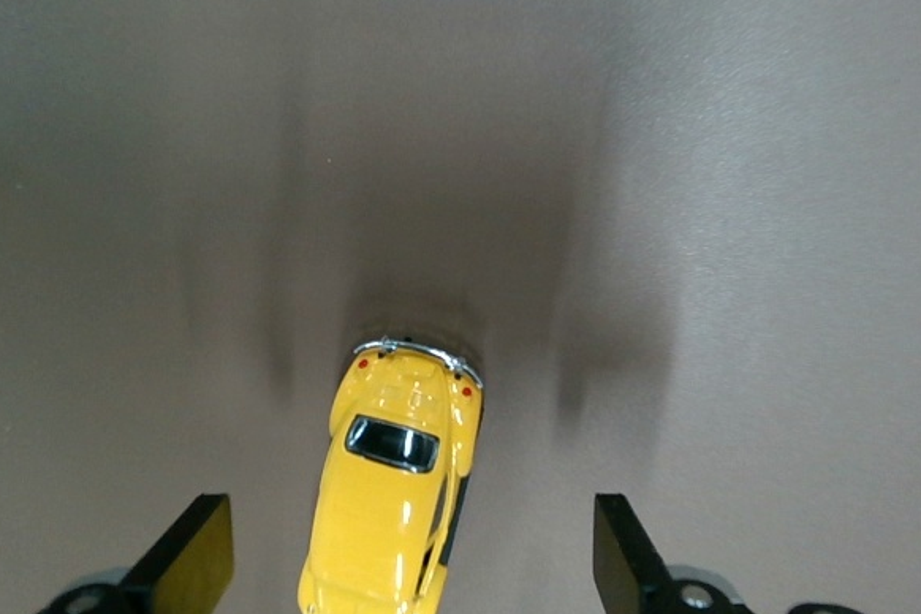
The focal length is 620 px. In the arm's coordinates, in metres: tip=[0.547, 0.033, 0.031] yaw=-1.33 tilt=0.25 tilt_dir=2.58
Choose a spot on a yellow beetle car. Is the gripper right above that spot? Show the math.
Yellow beetle car: pixel (407, 409)
Where the gripper would land: (421, 487)
Error right in the image: about -0.005 m
Error up in the image: about 0.020 m
Image right, in the arm's axes = (cos(yaw), sin(yaw)) = (cos(-1.33), sin(-1.33)) = (0.238, -0.971)
Image up, in the arm's axes = (-sin(yaw), cos(yaw)) = (0.971, 0.238)
Move = error right * image right + error up * image up = -0.005 * (0.238, -0.971) + 0.020 * (0.971, 0.238) = (0.018, 0.010) m
Goal = tip + move = (0.547, 0.033) + (0.018, 0.010) = (0.565, 0.043) m
Length of the move = sqrt(0.018^2 + 0.010^2) = 0.021 m
Lined up (within 0.02 m)? 0.021 >= 0.02, so no
